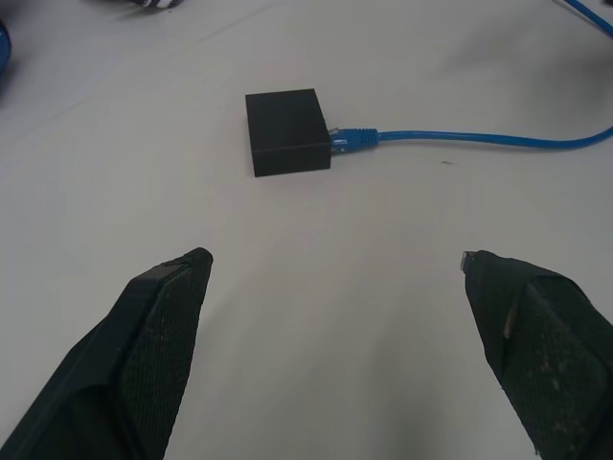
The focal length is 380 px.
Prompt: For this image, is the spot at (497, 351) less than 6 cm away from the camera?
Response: no

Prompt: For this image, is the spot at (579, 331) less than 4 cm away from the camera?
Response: no

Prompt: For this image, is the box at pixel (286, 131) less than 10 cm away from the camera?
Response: no

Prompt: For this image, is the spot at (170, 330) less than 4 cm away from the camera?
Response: no

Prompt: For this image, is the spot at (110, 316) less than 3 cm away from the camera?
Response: no

